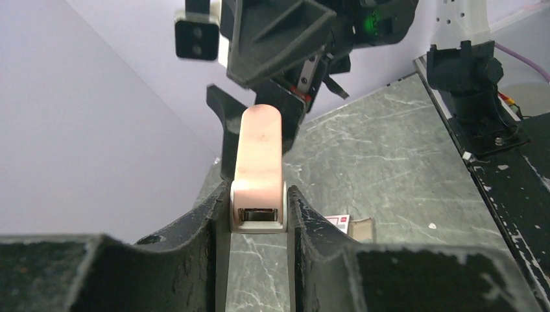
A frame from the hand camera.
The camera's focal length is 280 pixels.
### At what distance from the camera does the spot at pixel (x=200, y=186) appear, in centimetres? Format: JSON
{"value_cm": 93.3}

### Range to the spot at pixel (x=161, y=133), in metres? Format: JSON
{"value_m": 0.870}

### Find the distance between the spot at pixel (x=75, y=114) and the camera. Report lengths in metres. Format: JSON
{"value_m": 0.672}

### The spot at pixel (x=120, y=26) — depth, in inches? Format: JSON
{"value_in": 30.5}

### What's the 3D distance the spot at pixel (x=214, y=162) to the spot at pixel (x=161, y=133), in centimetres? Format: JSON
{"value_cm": 22.2}

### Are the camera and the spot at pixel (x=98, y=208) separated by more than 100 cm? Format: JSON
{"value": false}

